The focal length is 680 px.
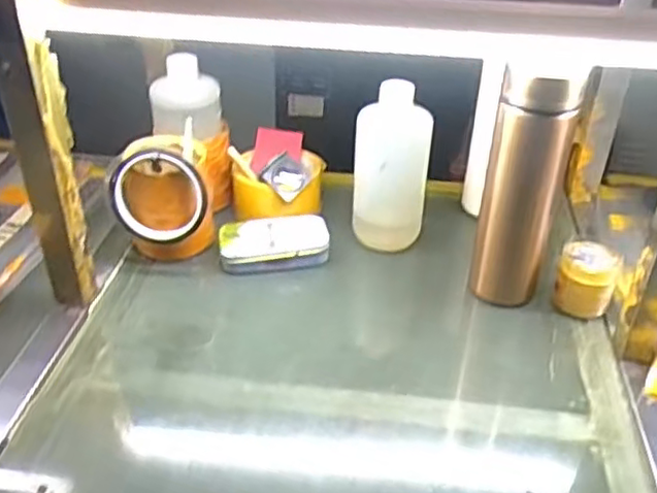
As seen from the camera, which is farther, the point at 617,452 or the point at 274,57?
the point at 274,57

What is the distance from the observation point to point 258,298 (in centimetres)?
67.4

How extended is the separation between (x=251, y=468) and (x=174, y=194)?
0.288m

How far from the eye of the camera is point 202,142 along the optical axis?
706mm

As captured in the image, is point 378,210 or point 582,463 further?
point 378,210

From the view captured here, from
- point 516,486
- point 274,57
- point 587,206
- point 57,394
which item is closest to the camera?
point 516,486

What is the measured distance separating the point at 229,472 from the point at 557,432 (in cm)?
25.2

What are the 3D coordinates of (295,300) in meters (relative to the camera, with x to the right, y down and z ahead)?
(-0.032, 0.053, 0.664)

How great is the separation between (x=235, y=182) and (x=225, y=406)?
0.974ft

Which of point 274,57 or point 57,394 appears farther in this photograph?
point 274,57

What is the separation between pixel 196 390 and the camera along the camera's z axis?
55.6 centimetres

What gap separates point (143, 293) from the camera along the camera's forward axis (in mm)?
672

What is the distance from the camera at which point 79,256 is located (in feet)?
1.979

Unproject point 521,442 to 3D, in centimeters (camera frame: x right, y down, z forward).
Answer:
(14.6, 14.9, 52.0)

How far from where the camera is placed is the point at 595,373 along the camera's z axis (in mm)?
583

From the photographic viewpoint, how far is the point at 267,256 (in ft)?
2.259

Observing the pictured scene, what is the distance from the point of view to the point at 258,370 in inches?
22.89

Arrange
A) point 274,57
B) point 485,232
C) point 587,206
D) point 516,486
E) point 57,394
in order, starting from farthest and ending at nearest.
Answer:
point 274,57 > point 587,206 > point 485,232 > point 57,394 > point 516,486

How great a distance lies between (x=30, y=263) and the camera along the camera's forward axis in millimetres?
680

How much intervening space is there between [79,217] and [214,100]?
21.6 centimetres

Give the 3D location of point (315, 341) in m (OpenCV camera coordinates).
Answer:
(-0.012, 0.086, 0.612)

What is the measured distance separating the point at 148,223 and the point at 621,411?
46.3 centimetres

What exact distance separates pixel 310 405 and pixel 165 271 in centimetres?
24.5
